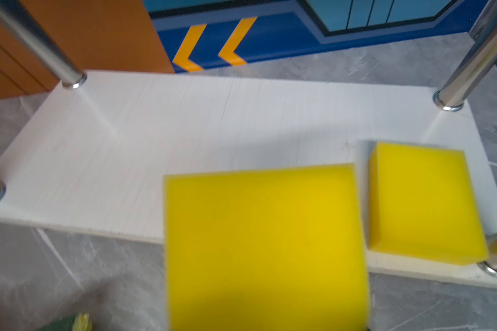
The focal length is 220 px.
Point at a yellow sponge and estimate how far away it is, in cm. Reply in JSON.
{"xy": [425, 223], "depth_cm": 16.1}
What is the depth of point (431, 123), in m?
0.232
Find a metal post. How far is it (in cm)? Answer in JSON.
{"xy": [36, 43], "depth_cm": 24.3}
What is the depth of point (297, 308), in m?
0.073
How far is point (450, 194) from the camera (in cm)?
16.9
